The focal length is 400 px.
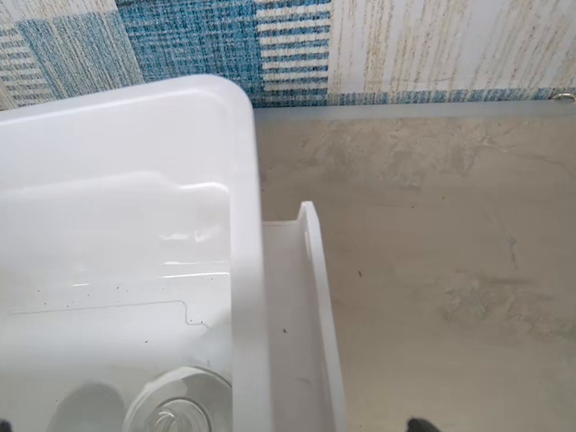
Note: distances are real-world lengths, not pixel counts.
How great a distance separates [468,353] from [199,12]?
35.6cm

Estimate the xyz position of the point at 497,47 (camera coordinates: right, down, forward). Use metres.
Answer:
(0.183, -0.143, 0.409)

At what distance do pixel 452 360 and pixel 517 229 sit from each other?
0.116m

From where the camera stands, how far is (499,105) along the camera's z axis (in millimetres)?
437

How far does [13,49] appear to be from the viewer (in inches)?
16.57

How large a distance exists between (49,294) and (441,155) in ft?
1.229

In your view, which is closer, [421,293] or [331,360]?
[331,360]

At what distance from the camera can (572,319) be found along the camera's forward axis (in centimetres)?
31.5

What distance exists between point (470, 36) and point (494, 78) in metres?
0.052

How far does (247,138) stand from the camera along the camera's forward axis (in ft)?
0.603

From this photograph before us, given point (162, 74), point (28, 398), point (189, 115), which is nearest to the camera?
point (189, 115)

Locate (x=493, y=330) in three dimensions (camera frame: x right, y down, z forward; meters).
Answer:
(0.138, 0.075, 0.312)

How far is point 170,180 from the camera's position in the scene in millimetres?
249

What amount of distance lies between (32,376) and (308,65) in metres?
0.379

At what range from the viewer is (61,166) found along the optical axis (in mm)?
238

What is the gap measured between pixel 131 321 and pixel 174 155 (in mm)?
156

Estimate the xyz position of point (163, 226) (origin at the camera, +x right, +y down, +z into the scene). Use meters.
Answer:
(-0.095, 0.007, 0.290)

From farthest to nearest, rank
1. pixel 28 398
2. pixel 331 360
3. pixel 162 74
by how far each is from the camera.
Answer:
pixel 162 74 → pixel 28 398 → pixel 331 360

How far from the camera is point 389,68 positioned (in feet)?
1.406

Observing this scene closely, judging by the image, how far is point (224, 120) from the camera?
205 millimetres

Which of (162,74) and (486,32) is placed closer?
(486,32)

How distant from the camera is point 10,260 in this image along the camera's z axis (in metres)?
0.321
